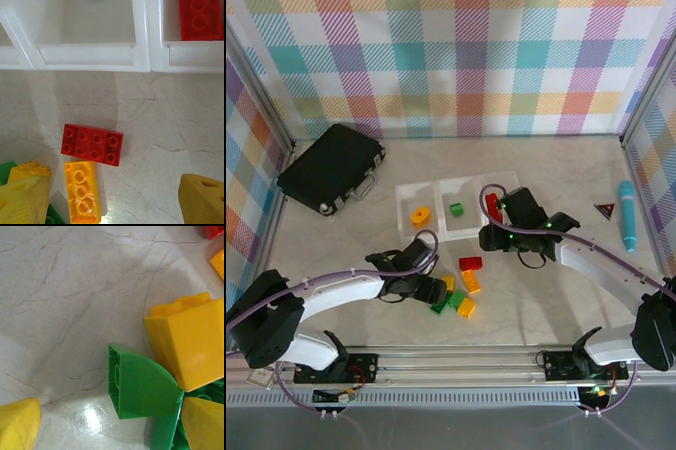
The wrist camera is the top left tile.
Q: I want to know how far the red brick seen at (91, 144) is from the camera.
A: 21.5cm
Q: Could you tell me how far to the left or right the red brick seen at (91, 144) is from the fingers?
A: 2.0cm left
